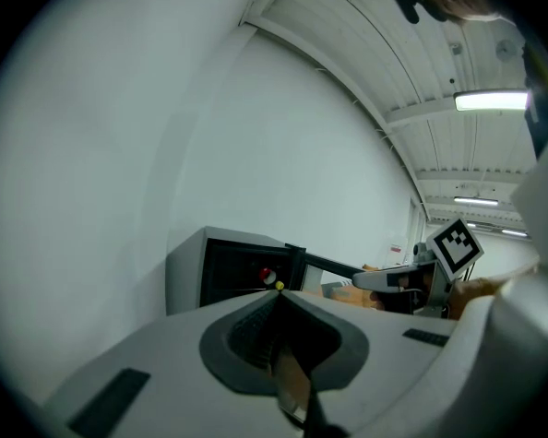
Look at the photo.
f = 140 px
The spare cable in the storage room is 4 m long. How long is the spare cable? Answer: 4 m
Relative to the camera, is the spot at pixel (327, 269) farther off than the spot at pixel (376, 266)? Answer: no
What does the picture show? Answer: A fisheye view of a pale work surface with a grey box that has a dark interior, a gripper at the bottom, and a device with a black-and-white square marker on the right.
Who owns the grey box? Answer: I can't tell who owns it from the photo.
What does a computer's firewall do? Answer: It filters network traffic to block unwanted connections.
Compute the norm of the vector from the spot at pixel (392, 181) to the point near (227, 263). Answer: about 2.64 m
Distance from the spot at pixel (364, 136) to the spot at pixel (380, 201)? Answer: about 0.89 m
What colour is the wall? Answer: The wall is white.
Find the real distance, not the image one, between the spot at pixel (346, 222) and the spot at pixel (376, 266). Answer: about 1.20 m
